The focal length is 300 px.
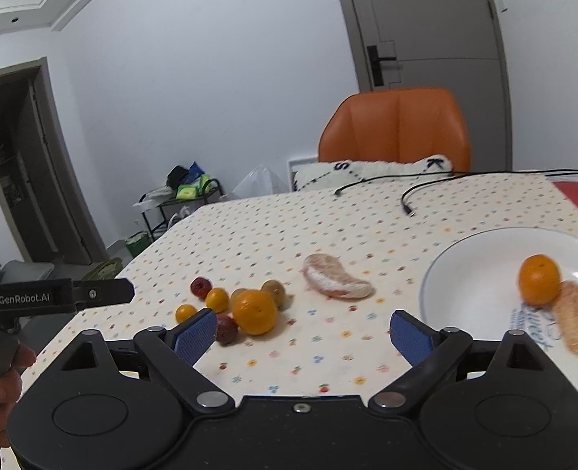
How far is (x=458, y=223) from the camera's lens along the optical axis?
33.8 cm

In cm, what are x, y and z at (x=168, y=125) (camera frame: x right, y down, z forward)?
(-85.8, -77.0, 191.7)

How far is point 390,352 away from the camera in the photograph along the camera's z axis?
207 millimetres

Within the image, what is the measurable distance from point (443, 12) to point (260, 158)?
4.705 feet

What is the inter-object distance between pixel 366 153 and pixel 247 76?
1.127 meters

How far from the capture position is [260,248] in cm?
40.7

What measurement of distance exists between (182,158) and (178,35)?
88.1 centimetres

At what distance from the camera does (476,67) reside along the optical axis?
1.234 m

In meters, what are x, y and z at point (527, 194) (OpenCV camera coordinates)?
(0.375, -0.066, 0.365)

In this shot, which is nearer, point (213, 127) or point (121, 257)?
point (213, 127)

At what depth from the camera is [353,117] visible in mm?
889

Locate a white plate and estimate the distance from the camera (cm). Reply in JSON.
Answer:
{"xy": [468, 280], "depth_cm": 22.5}

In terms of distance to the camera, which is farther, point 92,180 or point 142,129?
point 92,180

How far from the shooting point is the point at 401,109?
817 millimetres

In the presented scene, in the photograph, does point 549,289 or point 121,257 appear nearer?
point 549,289

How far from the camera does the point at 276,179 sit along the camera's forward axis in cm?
174.8

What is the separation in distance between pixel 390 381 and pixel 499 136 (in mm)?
1780

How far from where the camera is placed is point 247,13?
1431 millimetres
